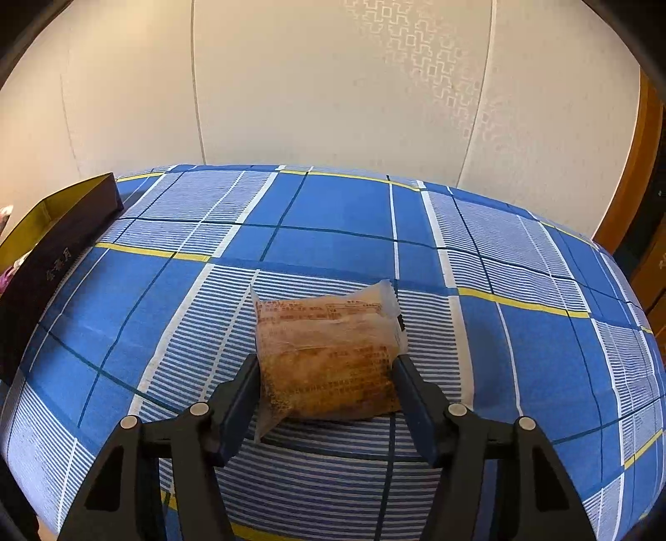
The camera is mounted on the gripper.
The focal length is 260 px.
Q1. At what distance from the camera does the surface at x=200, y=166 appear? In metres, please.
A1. 0.300

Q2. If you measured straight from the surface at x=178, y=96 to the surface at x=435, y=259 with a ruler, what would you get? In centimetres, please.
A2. 41.3

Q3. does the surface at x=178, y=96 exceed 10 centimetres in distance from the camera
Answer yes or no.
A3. yes

